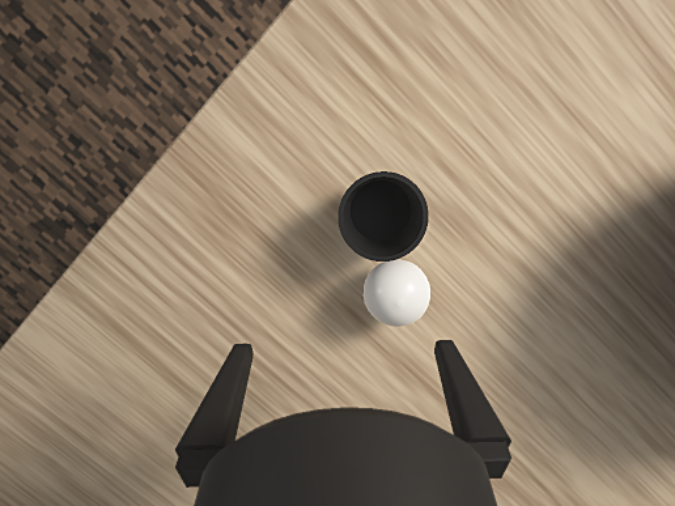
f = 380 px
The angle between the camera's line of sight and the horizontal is 77 deg.
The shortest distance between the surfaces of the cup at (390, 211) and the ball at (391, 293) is 0.6 centimetres.
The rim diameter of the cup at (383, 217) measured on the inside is 4.2 centimetres.
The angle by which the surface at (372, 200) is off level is 0 deg.
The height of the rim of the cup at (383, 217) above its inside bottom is 3.4 centimetres.
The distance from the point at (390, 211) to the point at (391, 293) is 5.3 centimetres.
